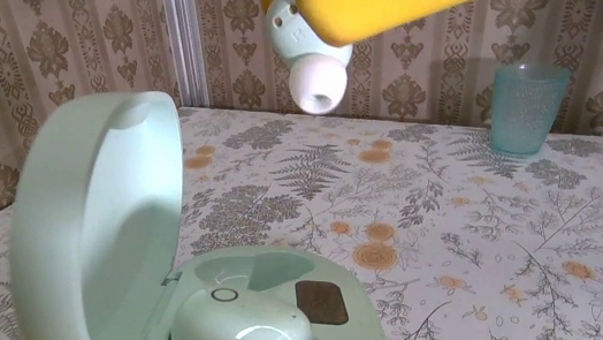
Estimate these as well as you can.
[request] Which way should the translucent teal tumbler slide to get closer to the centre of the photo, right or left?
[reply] left
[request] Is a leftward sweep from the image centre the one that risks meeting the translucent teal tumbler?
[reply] no
